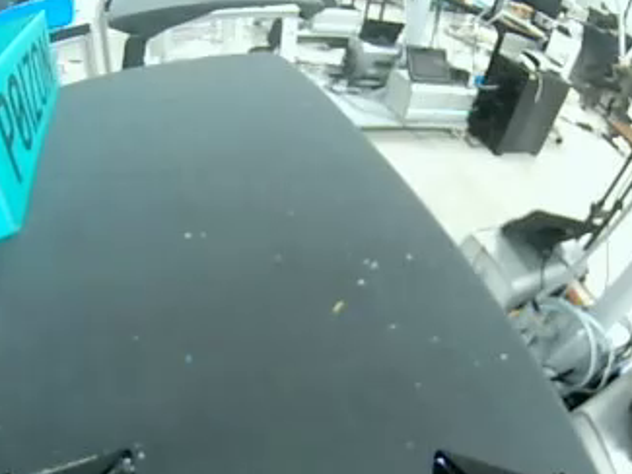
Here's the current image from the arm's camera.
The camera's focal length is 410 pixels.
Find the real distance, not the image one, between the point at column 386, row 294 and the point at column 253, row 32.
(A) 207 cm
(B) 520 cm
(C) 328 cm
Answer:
C
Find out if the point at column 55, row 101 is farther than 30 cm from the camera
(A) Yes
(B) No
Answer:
A
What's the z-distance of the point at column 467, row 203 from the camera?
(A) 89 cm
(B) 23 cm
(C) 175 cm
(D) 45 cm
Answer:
C
